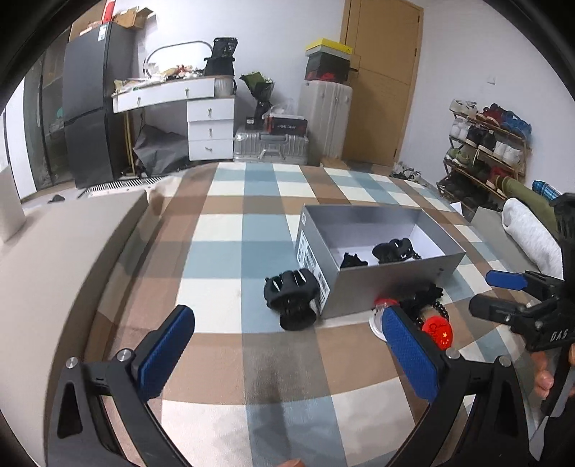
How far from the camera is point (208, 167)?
1.485 ft

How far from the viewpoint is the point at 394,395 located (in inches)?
5.32

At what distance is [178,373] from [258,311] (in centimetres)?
9.0

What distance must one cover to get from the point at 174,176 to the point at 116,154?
1599 millimetres

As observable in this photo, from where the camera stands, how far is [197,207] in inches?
12.59

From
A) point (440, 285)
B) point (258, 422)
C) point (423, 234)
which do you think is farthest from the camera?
point (423, 234)

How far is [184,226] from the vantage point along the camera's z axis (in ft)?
0.921

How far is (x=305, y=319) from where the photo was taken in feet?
0.579

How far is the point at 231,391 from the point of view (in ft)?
0.434

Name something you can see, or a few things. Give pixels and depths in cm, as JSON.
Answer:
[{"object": "checked blanket", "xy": [223, 230], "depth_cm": 28.3}]

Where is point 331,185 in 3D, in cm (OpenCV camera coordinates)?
(9.1, -12.6, 44.6)

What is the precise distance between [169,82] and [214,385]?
167.9cm

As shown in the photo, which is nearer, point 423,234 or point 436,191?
point 423,234

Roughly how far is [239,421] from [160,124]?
2.198 meters

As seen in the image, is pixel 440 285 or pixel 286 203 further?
pixel 286 203

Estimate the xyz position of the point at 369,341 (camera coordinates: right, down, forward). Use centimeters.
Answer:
(7.5, 8.7, 17.8)

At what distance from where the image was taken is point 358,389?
142 mm

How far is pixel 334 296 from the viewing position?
173 mm
